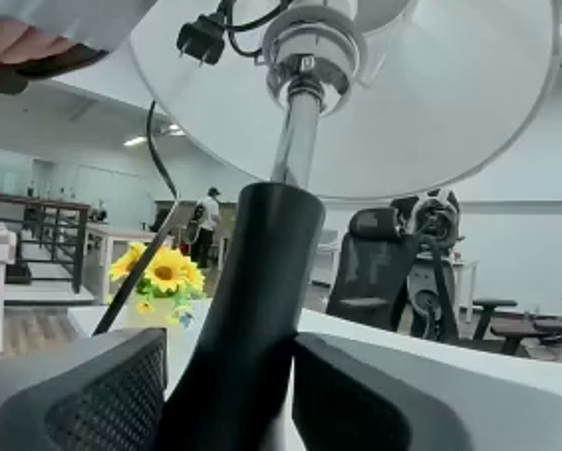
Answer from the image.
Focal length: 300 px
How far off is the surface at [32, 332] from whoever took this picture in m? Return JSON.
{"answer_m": 1.76}
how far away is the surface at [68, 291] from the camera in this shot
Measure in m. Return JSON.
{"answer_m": 2.72}
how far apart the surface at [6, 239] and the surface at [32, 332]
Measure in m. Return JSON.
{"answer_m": 0.87}
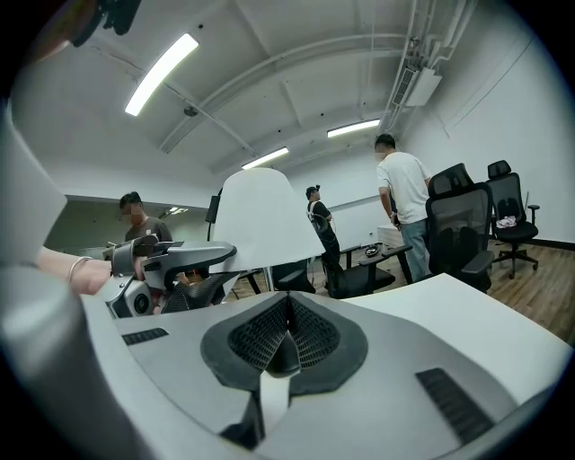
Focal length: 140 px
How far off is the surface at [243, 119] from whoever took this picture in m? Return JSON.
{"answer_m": 2.41}
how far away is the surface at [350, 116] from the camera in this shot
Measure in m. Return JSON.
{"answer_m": 2.52}
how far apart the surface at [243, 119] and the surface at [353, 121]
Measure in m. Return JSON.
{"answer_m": 2.50}
